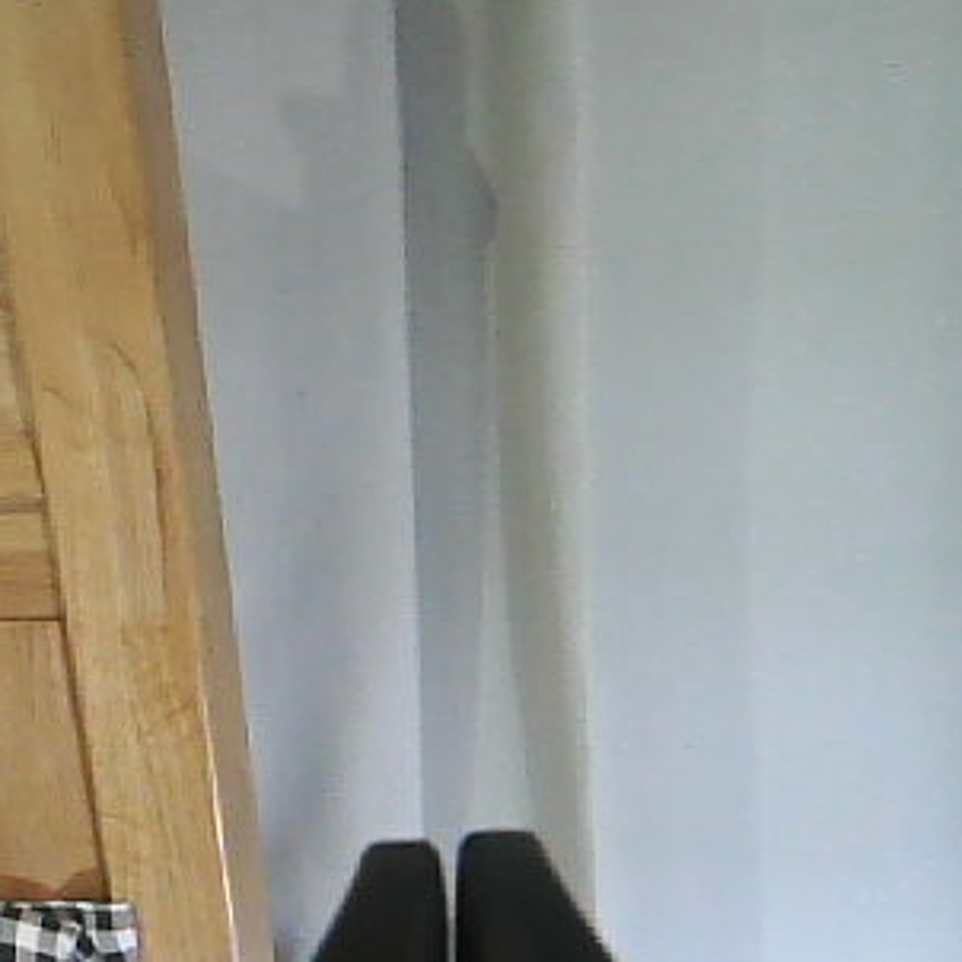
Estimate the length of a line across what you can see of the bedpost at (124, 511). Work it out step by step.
True span ≈ 7.3 cm
Edges: (51, 522), (218, 497)
Span in the image = sqrt((218 - 51)^2 + (522 - 497)^2) = 169 px
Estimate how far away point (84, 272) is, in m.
0.639
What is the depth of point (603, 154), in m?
0.701
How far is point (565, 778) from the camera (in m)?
0.893
